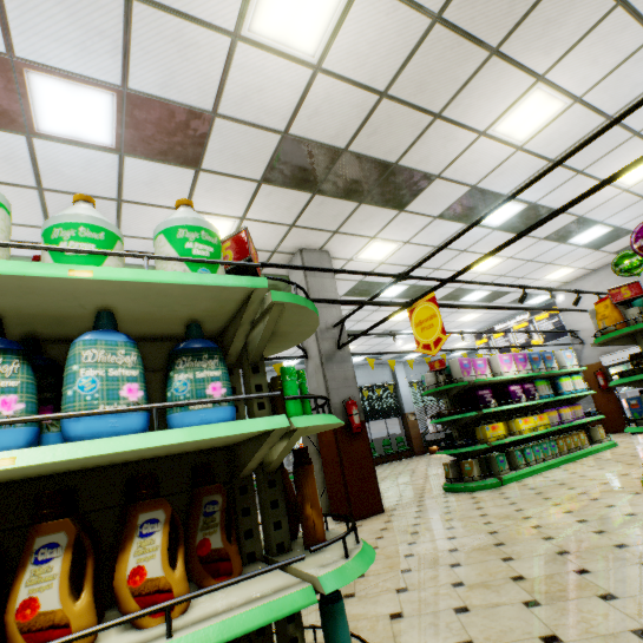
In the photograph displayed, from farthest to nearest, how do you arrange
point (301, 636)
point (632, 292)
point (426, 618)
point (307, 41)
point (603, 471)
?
point (603, 471), point (632, 292), point (307, 41), point (426, 618), point (301, 636)

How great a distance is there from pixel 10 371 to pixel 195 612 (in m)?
1.03

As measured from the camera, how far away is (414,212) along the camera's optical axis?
706 cm

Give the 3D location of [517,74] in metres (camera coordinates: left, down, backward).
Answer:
(-2.35, -2.94, -4.67)

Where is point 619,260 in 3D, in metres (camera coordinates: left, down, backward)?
(-5.38, -1.09, -6.81)

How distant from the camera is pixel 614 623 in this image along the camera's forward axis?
6.39ft

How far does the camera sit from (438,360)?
7.64m

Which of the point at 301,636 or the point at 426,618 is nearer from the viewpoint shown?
the point at 301,636

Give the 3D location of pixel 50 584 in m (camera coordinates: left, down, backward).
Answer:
(0.81, 0.79, -1.10)

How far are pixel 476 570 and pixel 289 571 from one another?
227 cm

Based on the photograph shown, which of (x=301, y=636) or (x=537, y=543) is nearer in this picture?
(x=301, y=636)

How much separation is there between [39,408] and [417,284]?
9805 millimetres

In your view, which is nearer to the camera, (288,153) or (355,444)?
(288,153)

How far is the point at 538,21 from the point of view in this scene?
4.11 meters

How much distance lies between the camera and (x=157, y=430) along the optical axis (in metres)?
1.26

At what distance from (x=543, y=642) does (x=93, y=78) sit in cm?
563

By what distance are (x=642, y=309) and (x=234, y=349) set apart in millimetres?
5546

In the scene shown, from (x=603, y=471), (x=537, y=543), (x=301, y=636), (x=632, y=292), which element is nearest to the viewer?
(x=301, y=636)

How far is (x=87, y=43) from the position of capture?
3538 millimetres

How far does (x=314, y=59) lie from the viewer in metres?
4.05

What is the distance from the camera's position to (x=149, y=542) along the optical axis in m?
1.25

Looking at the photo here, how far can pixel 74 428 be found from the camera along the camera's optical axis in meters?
1.23

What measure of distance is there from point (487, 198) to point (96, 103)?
20.3ft
